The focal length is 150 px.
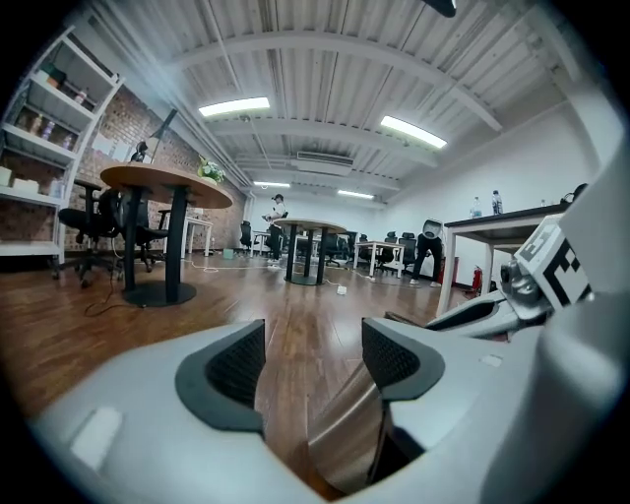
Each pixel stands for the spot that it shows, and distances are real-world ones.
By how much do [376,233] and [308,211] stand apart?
272.6 cm

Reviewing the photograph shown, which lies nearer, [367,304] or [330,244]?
[367,304]

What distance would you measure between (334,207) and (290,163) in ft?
7.507

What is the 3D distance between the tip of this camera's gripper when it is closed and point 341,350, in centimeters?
62.7

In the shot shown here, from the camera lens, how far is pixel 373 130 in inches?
96.91

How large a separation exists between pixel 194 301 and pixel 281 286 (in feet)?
2.769

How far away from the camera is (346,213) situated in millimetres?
5372

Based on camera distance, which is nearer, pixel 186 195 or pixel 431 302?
pixel 186 195

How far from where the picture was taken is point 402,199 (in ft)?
14.195

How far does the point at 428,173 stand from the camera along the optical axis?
3.071 m

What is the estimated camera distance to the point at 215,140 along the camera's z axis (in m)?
2.383

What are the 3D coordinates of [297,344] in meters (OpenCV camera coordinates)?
(-0.074, 0.431, 0.602)

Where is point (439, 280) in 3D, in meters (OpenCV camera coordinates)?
(2.563, 0.638, 2.479)

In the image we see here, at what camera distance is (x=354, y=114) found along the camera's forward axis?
2.150 metres

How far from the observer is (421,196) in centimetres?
340.2

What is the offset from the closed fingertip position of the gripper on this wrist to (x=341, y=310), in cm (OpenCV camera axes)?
(19.3, 40.9, 94.5)

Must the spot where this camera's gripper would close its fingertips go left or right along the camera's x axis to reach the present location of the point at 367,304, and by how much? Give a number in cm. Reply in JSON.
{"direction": "right", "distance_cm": 46.7}

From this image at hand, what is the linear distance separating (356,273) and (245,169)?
13.912ft

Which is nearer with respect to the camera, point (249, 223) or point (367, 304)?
point (367, 304)

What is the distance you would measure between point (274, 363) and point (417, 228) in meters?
4.447

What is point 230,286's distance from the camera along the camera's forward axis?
1.252 metres

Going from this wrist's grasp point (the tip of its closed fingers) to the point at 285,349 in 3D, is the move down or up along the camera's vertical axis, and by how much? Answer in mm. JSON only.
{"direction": "down", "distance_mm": 373}

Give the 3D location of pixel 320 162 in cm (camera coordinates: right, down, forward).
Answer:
(15.5, -216.8, 342.5)

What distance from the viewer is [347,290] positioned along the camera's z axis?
1669 millimetres

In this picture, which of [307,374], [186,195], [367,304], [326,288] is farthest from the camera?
[326,288]

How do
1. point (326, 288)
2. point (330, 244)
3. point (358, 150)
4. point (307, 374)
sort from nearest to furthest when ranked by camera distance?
point (307, 374) < point (326, 288) < point (358, 150) < point (330, 244)

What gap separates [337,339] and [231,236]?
17.564ft
